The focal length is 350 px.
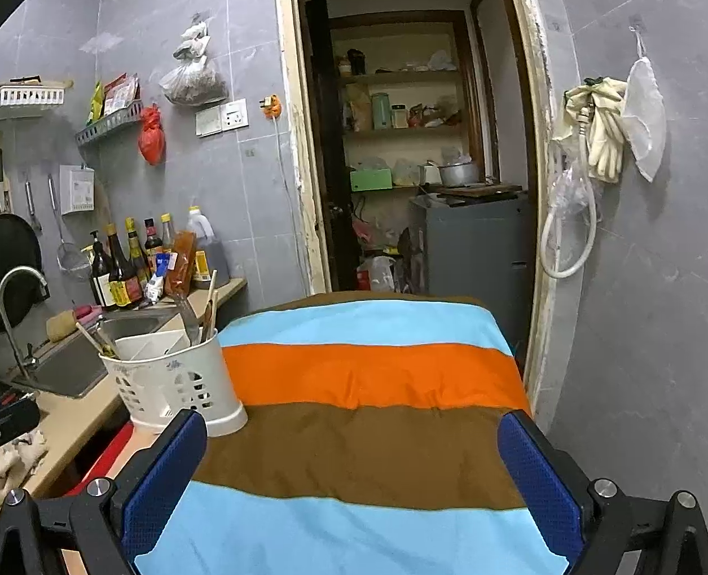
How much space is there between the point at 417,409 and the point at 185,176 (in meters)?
0.967

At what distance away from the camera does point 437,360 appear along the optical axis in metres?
0.513

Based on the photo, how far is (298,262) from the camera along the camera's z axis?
3.389 ft

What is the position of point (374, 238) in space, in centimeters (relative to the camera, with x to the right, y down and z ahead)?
(12.6, -30.1, 213.9)

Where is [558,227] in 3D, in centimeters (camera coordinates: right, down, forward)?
(59.4, -18.6, 87.8)

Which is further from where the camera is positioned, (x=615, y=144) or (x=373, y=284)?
(x=373, y=284)

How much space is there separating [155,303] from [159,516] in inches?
39.83

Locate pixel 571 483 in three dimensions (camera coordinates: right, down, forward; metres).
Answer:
(0.054, 0.047, 0.063)

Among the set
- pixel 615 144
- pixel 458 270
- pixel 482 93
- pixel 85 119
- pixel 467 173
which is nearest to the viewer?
pixel 615 144

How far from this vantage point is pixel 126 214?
1.021 m

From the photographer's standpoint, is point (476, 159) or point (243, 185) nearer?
point (243, 185)

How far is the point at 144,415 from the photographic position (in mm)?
383

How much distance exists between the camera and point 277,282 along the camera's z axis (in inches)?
41.65

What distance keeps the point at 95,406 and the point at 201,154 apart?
2.572 feet

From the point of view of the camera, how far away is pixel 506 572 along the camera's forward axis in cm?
18.2

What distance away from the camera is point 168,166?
3.141 ft

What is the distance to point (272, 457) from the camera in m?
0.345

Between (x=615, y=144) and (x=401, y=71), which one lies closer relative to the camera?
(x=615, y=144)

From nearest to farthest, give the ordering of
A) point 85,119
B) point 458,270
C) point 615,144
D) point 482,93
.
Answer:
point 615,144 → point 85,119 → point 458,270 → point 482,93

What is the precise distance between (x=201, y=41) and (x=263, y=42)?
0.604ft

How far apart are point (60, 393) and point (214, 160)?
30.09 inches

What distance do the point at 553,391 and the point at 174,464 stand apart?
4.304ft

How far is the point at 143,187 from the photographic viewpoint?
987 mm
